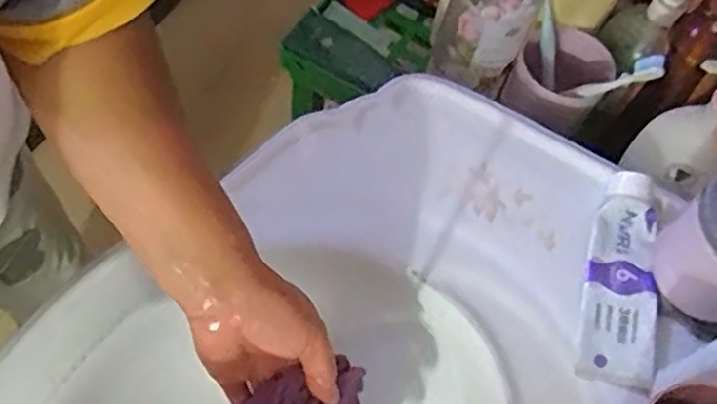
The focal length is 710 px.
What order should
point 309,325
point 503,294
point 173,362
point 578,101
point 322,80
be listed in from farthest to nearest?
point 322,80, point 578,101, point 503,294, point 173,362, point 309,325

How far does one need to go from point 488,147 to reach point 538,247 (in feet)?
0.306

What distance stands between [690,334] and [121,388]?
0.429 meters

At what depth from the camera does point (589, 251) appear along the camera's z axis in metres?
0.577

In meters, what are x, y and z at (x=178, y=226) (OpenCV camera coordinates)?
(-0.105, 0.015, 0.406)

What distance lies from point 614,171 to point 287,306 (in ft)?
1.046

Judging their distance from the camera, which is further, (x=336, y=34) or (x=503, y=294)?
(x=336, y=34)

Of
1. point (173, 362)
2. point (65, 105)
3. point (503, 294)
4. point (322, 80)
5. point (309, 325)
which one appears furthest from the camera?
point (322, 80)

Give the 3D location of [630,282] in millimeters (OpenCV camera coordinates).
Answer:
(207, 62, 563)

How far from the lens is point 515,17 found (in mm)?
637

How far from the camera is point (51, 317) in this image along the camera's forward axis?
0.507m

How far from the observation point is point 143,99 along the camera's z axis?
0.396 metres

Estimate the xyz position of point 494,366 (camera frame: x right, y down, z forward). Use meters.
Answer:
(0.102, 0.126, 0.551)

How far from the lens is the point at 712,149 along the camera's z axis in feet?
1.953

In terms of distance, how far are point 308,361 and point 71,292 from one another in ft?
0.639

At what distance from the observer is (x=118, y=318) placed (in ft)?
1.689

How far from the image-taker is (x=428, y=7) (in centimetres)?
81.6

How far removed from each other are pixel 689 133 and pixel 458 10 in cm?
22.2

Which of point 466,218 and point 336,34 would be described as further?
point 336,34

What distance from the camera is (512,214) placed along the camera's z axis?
593 millimetres

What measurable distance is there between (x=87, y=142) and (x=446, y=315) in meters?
0.308

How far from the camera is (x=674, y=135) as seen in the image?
2.043 ft

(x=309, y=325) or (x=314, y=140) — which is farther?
(x=314, y=140)
